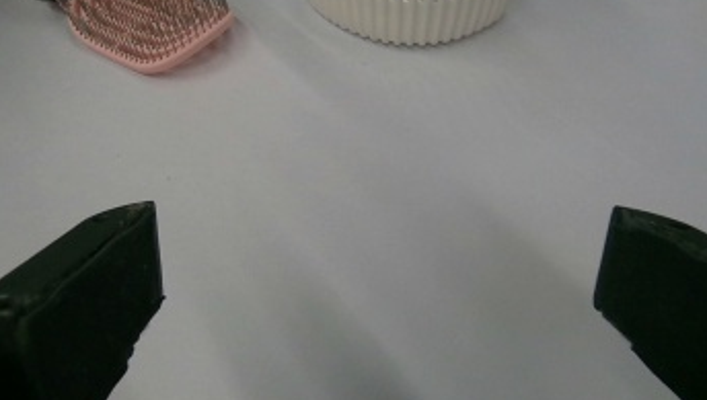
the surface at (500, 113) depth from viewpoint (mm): 235
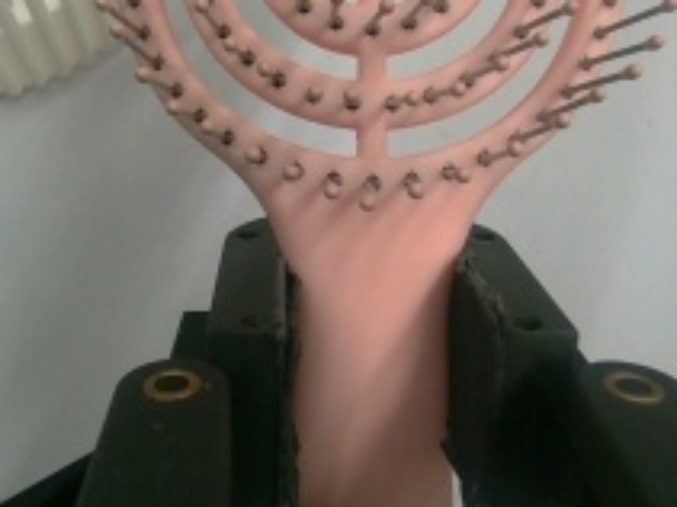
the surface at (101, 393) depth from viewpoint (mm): 169
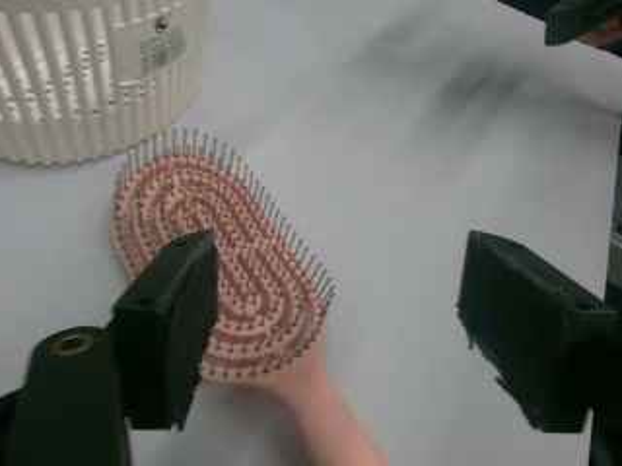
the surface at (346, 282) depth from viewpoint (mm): 212
